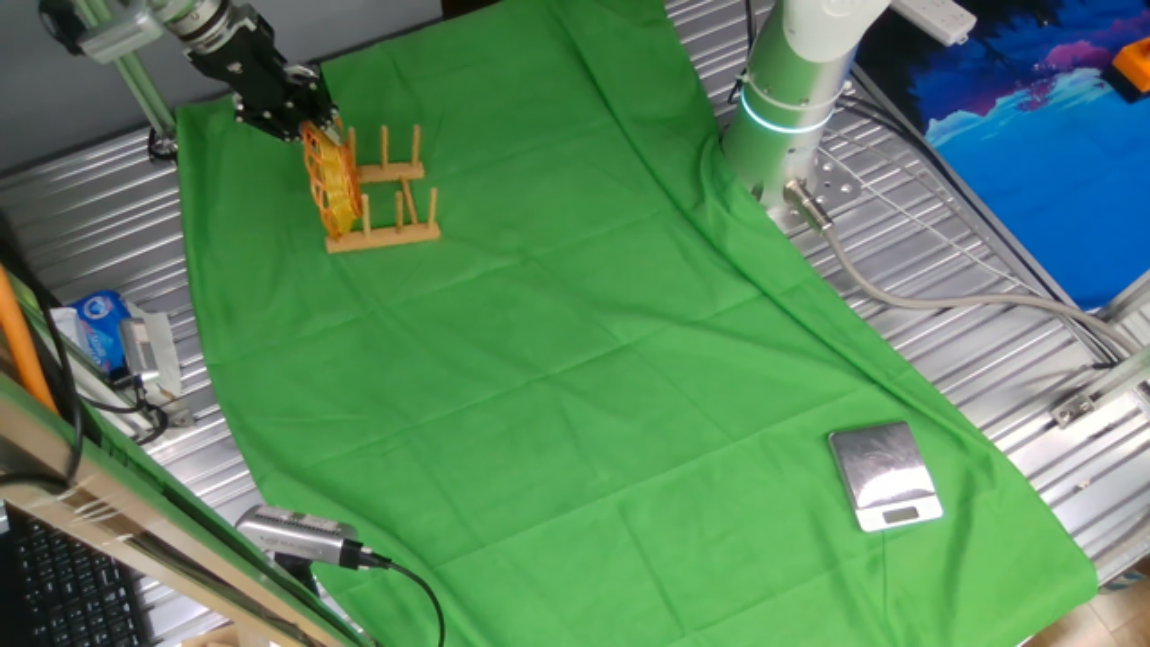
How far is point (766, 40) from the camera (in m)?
1.00
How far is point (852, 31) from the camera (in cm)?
93.0
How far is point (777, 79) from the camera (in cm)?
101.5
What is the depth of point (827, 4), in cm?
89.4
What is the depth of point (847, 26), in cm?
92.0
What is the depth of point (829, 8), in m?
0.90
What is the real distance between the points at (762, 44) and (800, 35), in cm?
7.5
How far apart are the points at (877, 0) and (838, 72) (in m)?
0.12
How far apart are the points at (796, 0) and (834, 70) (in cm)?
12.8
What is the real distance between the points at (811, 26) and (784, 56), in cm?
6.3
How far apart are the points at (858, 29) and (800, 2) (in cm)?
8.3
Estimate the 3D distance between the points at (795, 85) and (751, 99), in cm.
7.5
